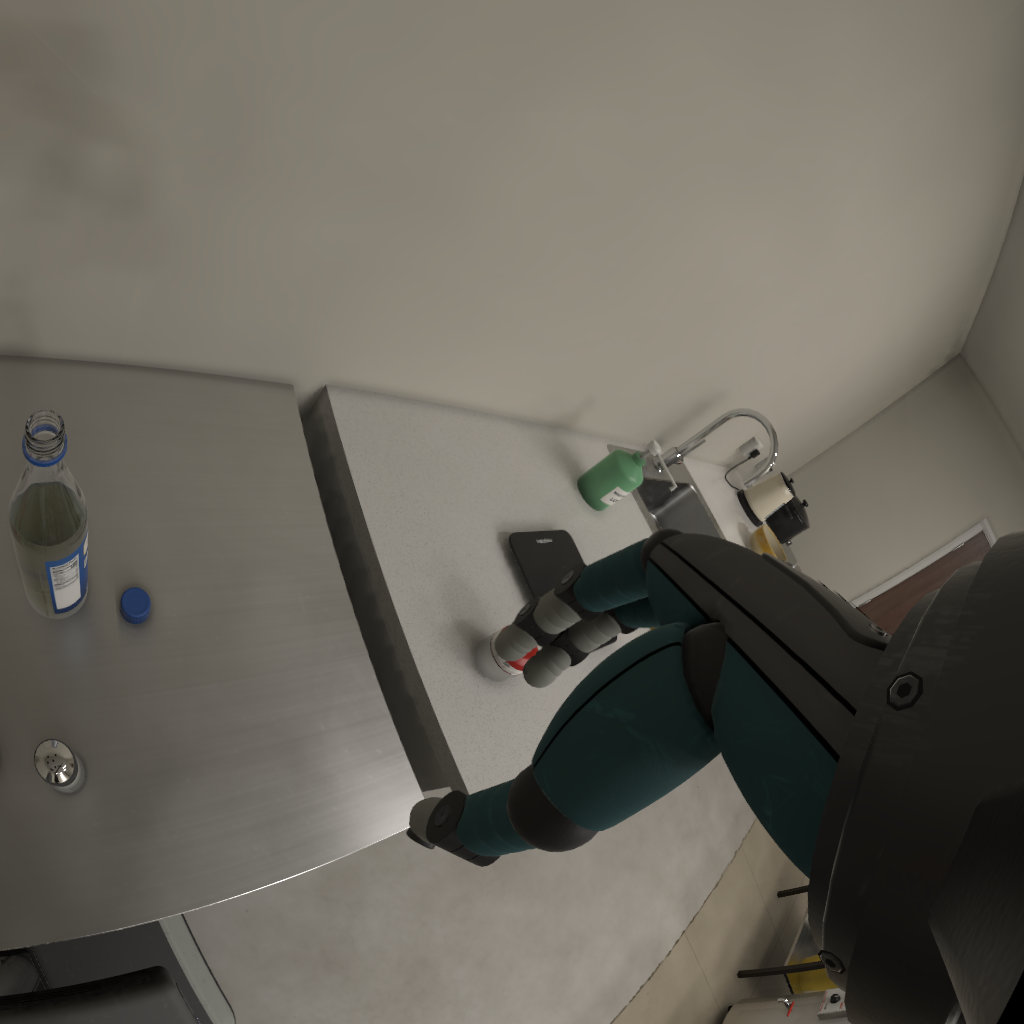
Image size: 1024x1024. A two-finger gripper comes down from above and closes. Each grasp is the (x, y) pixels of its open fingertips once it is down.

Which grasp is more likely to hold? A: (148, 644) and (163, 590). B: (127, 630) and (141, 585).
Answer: B

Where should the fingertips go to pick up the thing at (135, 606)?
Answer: [[130, 574], [139, 642]]

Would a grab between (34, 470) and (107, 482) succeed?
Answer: No

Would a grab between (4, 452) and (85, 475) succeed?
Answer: Yes

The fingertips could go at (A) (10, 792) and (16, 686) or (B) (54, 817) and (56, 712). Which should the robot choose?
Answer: B

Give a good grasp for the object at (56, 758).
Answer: [[39, 791], [76, 737]]

